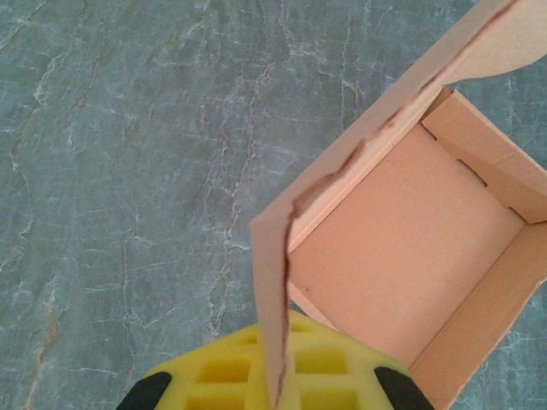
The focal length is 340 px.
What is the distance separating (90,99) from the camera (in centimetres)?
23.3

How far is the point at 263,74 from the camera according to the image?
0.241 m

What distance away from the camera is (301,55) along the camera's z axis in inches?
9.65

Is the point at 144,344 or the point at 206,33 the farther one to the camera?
the point at 206,33

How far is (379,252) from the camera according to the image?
0.211 meters

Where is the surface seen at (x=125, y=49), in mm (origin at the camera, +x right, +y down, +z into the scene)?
(-105, -114, 242)

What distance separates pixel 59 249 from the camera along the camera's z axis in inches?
8.26

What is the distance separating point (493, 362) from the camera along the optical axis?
203 millimetres

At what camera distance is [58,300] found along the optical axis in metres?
0.203

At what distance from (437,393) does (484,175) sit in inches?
5.32

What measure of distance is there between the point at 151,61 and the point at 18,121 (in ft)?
0.327

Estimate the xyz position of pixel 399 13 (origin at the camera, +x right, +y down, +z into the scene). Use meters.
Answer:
(0.100, -0.148, 0.256)

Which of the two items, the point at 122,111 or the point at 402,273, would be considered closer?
the point at 402,273

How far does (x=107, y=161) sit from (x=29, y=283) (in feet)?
0.290

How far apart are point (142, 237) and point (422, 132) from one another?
0.648 feet

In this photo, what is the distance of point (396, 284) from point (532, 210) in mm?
97

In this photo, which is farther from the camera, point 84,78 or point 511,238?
point 84,78

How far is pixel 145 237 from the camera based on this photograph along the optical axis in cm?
21.3

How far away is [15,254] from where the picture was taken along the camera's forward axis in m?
0.208

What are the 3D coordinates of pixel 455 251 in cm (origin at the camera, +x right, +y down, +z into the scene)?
(11.9, 2.9, 21.2)

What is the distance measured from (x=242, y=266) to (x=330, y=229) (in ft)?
0.197
